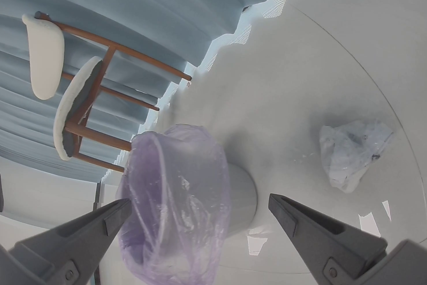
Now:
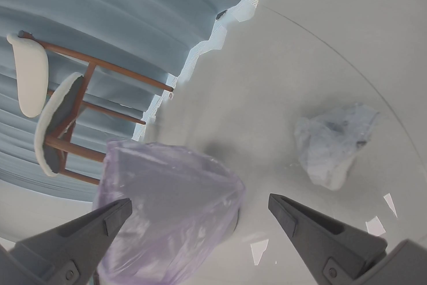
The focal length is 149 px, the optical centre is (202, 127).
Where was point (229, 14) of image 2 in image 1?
[255, 9]
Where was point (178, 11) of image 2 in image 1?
[205, 2]
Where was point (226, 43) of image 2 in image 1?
[251, 38]
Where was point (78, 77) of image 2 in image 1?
[98, 62]
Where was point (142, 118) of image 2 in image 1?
[156, 104]
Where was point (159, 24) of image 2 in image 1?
[183, 13]
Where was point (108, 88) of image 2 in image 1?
[124, 73]
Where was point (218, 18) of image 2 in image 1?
[243, 11]
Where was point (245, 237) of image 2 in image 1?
[261, 228]
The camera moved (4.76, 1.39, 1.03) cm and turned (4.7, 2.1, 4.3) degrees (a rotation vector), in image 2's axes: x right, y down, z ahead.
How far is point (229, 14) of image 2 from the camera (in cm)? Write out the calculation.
Match in image 1: (255, 9)
Lens distortion: too large to triangulate
Depth ≈ 52.2 cm
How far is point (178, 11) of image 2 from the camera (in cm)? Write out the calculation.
Match in image 1: (205, 2)
Lens distortion: too large to triangulate
Depth ≈ 42.9 cm
